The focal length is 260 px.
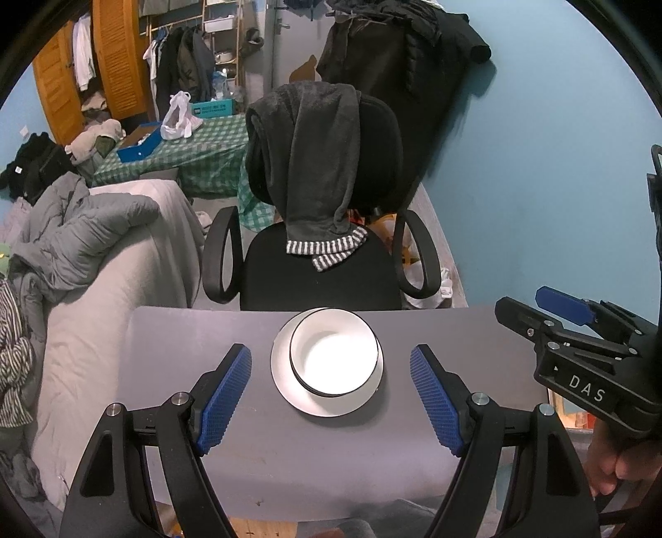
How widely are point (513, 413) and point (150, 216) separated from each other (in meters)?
1.06

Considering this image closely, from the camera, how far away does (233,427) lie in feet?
1.13

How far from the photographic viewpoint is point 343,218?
2.672ft

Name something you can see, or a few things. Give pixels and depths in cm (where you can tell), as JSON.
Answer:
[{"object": "blue box", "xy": [139, 147], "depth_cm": 102.8}, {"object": "crumpled grey duvet", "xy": [83, 232]}, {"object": "white bag", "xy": [176, 116], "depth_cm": 118.3}, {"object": "green checked cloth", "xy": [195, 153], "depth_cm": 116.1}]

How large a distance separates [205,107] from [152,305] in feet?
4.82

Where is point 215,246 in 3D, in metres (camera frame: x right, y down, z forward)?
(-0.282, -0.083, 0.579)

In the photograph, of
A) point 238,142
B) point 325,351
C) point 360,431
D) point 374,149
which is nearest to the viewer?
point 325,351

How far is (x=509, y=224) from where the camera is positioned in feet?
2.02

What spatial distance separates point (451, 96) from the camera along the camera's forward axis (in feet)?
2.39

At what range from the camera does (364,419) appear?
0.38 m

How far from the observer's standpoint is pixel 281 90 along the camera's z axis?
51.1 centimetres

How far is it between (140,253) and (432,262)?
98.6 centimetres

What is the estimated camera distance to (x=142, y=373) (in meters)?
0.35

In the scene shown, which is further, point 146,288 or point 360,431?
point 146,288

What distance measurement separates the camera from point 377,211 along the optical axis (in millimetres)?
1291

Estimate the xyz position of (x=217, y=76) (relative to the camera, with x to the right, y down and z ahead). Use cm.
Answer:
(-80.5, -146.2, 124.9)

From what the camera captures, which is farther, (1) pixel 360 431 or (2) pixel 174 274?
(2) pixel 174 274

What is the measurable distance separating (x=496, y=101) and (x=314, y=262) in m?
0.83
